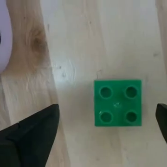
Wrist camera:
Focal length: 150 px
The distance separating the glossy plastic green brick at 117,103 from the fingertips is 1.5 cm.
